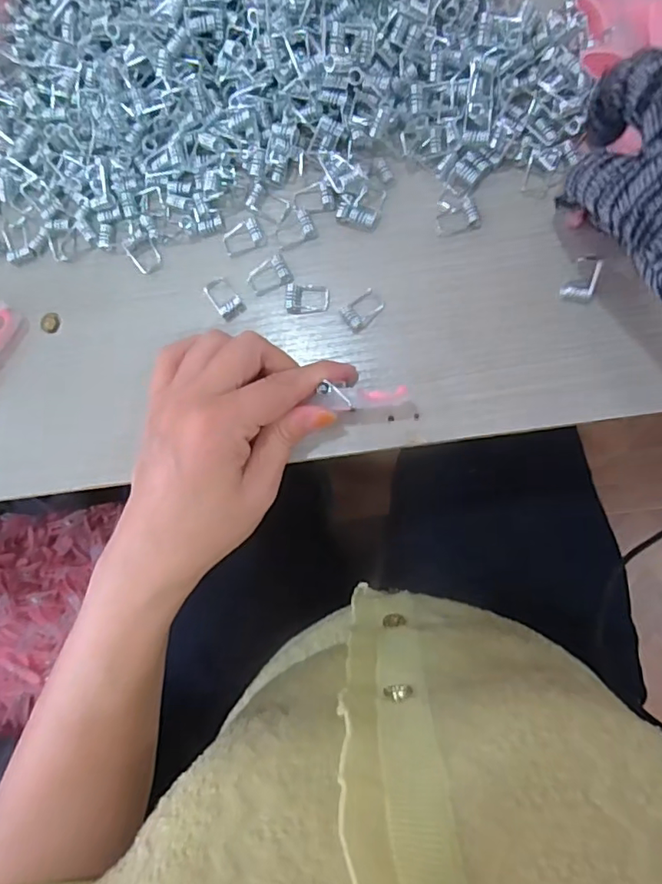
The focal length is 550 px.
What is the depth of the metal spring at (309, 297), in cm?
29.8
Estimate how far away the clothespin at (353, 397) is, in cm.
27.5
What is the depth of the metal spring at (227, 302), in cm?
30.1
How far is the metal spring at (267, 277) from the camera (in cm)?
30.0
